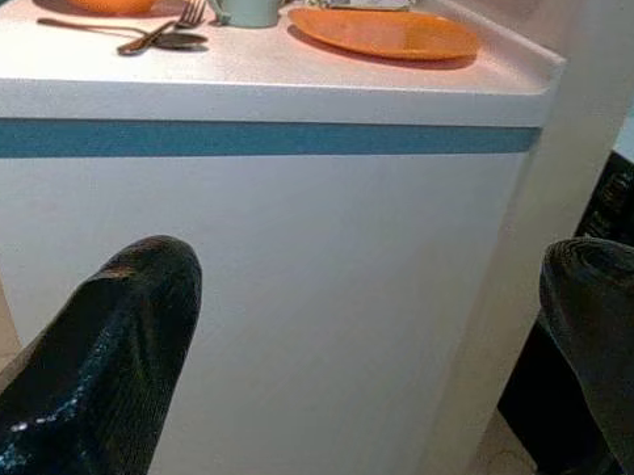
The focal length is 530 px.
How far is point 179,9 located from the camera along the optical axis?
677 mm

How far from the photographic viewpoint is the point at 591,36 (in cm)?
48.2

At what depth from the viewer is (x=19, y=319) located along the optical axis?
57.6 centimetres

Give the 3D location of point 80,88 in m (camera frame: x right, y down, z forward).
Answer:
(-0.193, -0.122, 0.434)

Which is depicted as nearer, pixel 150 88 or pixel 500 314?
pixel 150 88

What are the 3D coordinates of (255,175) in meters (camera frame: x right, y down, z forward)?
(-0.060, -0.061, 0.523)

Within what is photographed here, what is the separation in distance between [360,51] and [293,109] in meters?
0.142

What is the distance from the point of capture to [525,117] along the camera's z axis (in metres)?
0.523

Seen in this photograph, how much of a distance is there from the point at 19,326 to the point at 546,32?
2.074 ft

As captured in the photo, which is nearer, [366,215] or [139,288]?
[139,288]

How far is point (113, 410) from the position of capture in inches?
2.60

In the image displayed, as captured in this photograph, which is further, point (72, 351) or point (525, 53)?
point (525, 53)

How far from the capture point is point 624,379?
7.8 cm

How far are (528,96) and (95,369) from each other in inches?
20.71

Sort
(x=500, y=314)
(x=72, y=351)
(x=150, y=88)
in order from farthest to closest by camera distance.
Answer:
(x=500, y=314)
(x=150, y=88)
(x=72, y=351)

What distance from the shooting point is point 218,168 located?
512mm

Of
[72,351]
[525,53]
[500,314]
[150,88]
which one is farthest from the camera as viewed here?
[500,314]

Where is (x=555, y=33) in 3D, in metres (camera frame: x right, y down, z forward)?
(0.236, -0.202, 0.512)

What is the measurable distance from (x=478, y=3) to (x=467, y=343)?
0.452m

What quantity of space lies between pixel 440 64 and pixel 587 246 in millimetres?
519

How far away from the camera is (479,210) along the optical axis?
601mm

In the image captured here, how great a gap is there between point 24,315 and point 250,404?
305mm

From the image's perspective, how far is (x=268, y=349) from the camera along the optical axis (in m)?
0.670
